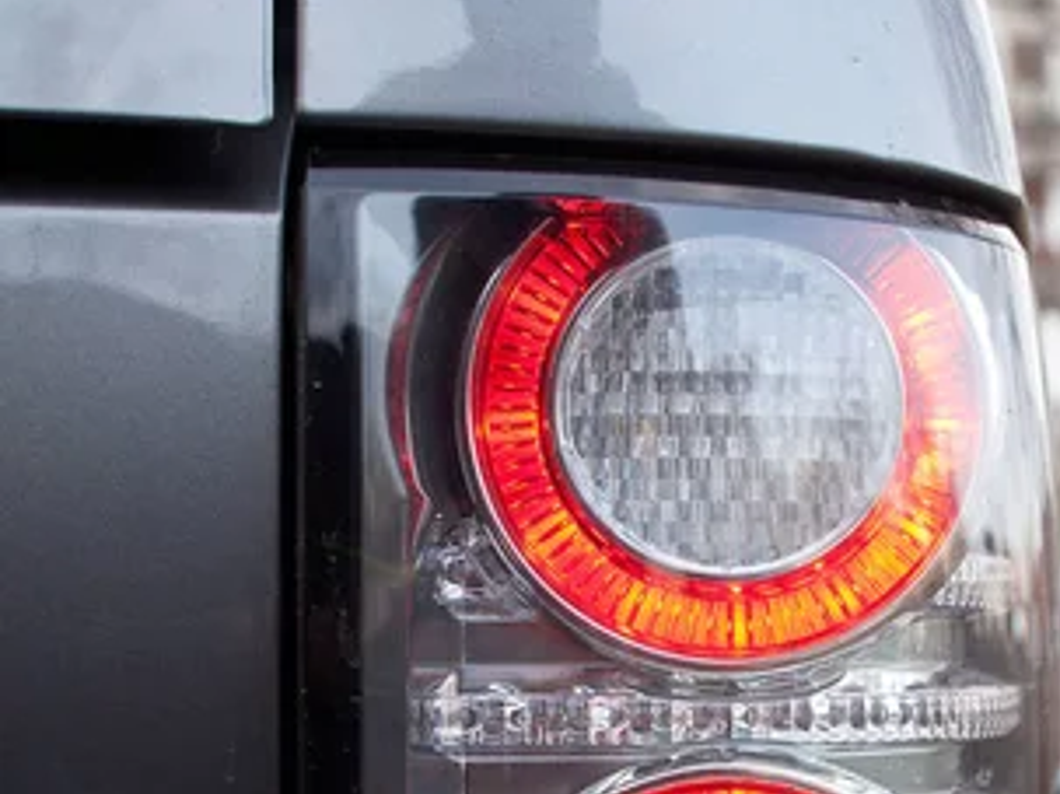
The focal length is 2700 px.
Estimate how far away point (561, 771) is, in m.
0.937
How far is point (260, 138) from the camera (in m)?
0.913
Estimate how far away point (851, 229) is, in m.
0.944
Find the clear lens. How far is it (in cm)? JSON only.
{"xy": [729, 407], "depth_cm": 93.4}
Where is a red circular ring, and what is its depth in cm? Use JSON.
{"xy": [708, 596], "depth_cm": 93.6}
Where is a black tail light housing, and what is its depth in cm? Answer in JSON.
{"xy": [669, 774], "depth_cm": 93.4}
